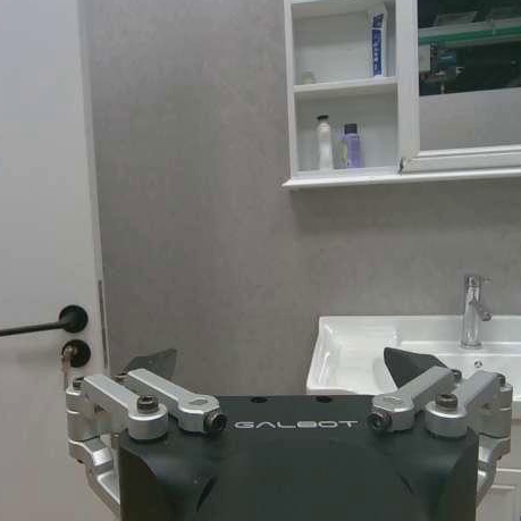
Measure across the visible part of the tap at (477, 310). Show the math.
Real size ~ 18.2 cm
Edge pixels: (475, 347), (479, 276)
Apparent size = sqrt((479 - 475)**2 + (347 - 276)**2) = 71 px
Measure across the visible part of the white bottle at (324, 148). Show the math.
Real size ~ 13.7 cm
Edge pixels: (322, 115), (326, 169)
Apparent size = sqrt((326 - 322)**2 + (169 - 115)**2) = 54 px
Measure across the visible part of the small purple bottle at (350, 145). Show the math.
Real size ~ 10.9 cm
Edge pixels: (348, 124), (353, 166)
Apparent size = sqrt((353 - 348)**2 + (166 - 124)**2) = 42 px
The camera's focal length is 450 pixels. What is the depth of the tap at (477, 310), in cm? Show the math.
Distance from the camera = focal length * real size / apparent size = 450 * 18.2 / 71 = 115.4 cm
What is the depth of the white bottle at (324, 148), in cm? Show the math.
Distance from the camera = focal length * real size / apparent size = 450 * 13.7 / 54 = 114.2 cm
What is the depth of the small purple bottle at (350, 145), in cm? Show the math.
Distance from the camera = focal length * real size / apparent size = 450 * 10.9 / 42 = 116.8 cm
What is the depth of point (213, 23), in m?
1.21
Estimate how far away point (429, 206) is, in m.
1.16
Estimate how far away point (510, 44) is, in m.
1.01
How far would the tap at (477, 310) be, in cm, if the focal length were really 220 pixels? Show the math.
Distance from the camera = focal length * real size / apparent size = 220 * 18.2 / 71 = 56.4 cm
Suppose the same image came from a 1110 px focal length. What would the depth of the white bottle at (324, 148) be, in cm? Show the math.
Distance from the camera = focal length * real size / apparent size = 1110 * 13.7 / 54 = 281.6 cm
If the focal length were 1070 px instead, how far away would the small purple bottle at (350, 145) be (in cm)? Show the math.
Distance from the camera = focal length * real size / apparent size = 1070 * 10.9 / 42 = 277.7 cm
